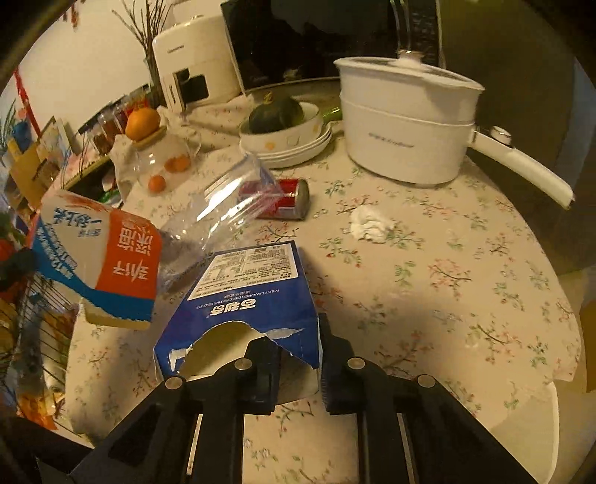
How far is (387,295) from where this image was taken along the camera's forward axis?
0.217 meters

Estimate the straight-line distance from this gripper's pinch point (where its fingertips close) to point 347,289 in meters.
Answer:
0.110

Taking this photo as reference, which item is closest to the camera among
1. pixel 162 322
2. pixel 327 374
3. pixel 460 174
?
pixel 327 374

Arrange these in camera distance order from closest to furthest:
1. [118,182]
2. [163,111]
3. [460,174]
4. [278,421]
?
1. [278,421]
2. [460,174]
3. [163,111]
4. [118,182]

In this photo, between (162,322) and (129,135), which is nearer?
(162,322)

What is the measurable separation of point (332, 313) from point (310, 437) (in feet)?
0.390

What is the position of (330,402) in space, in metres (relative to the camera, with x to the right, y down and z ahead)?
(0.010, 0.047, 0.066)

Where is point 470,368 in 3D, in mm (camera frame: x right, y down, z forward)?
(162, 100, 154)

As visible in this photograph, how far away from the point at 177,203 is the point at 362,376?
0.419 metres

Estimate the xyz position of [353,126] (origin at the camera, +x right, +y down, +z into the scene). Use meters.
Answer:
(0.081, -0.200, 0.291)

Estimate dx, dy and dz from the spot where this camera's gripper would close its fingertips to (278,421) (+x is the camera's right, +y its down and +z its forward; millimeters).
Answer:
(-19, 100, 32)

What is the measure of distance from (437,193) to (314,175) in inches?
7.81

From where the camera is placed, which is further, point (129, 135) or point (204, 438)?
point (129, 135)

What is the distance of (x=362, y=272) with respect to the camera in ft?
0.779

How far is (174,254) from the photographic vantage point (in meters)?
0.240

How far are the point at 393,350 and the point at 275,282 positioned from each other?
128 millimetres

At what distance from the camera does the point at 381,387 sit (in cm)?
6.5

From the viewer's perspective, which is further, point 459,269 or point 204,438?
point 459,269

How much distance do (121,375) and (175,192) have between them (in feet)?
1.148

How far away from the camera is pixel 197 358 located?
0.095 m

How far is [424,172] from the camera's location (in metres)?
0.276

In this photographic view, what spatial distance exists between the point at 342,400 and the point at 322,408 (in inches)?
4.96

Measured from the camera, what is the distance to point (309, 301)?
11.7 centimetres

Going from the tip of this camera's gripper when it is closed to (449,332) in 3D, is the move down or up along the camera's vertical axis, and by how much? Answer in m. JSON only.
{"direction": "down", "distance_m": 0.032}

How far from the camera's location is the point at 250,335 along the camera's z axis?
0.100 metres

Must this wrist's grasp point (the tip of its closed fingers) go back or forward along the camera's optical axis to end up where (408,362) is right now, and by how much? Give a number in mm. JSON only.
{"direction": "forward", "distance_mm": 45}

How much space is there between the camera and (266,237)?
287mm
